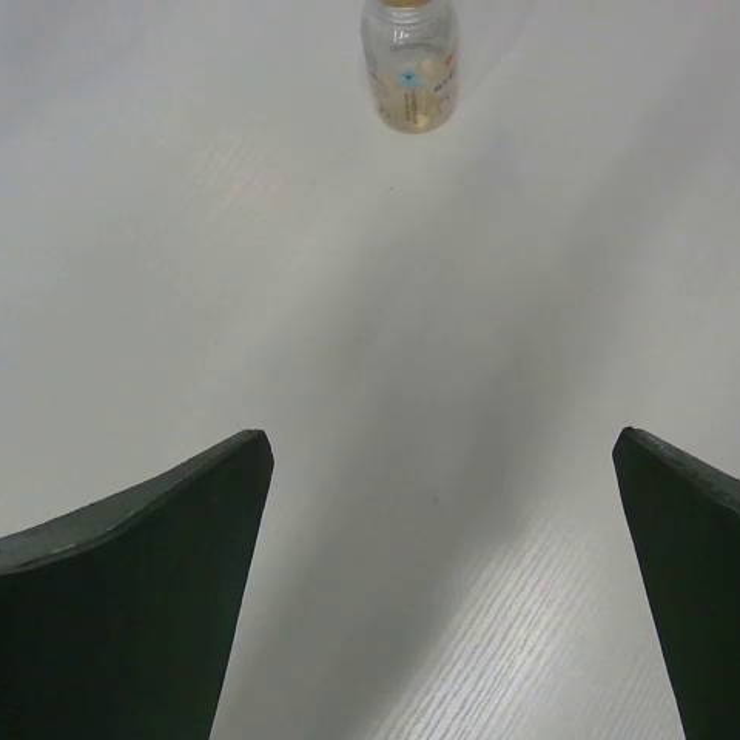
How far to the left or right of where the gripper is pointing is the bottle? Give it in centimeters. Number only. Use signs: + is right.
-1.6
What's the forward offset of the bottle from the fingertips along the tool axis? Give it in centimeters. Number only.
23.2
